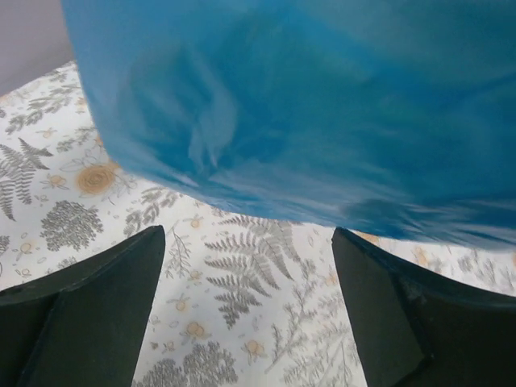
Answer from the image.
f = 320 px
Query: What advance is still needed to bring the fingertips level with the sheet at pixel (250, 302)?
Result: 4.0 centimeters
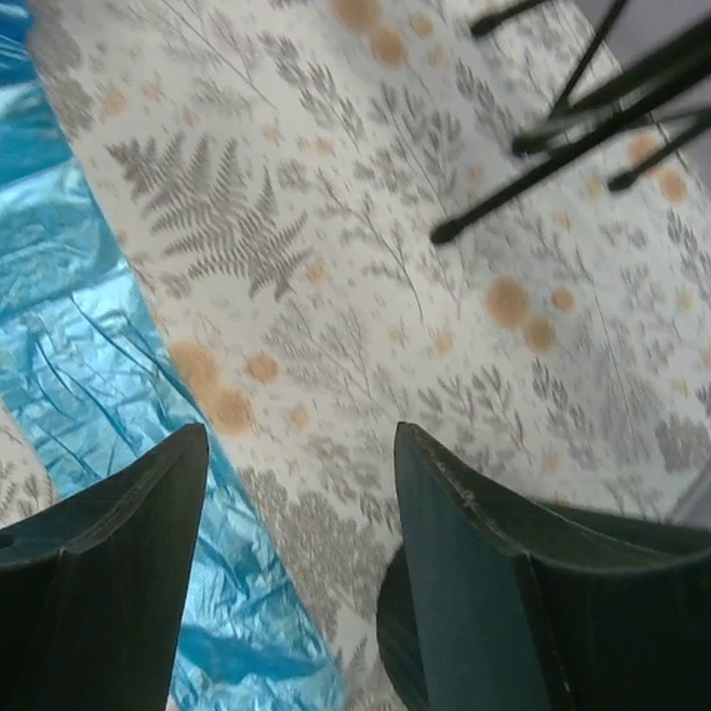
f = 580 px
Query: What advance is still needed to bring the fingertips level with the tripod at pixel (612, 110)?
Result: 23.3 centimeters
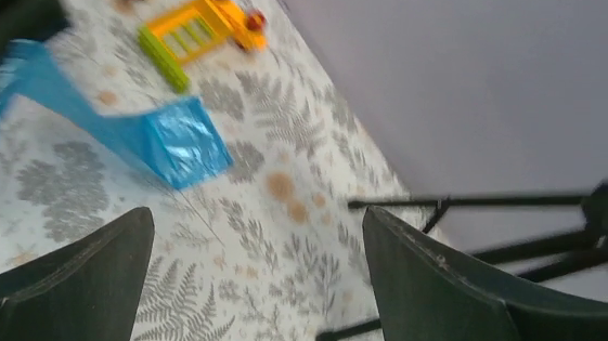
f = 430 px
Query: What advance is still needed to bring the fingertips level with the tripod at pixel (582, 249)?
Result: 6.2 centimeters
